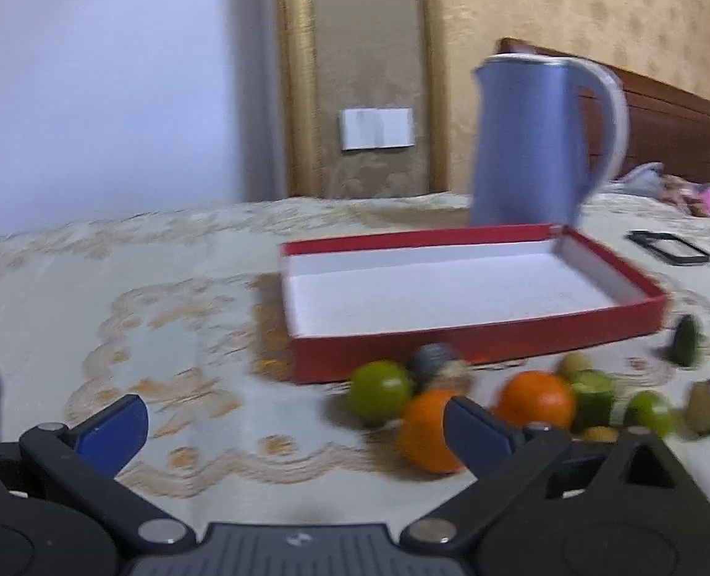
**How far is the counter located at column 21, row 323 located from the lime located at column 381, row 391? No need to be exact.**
Somewhere around 35 centimeters.

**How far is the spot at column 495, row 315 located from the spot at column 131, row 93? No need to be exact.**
Somewhere around 87 centimeters.

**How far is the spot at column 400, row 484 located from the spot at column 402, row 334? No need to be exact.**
Somewhere around 10 centimeters.

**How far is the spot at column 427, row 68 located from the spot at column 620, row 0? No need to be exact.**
Somewhere around 108 centimeters.

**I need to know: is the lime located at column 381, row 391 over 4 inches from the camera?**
yes

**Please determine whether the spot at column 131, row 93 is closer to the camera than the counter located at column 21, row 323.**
no

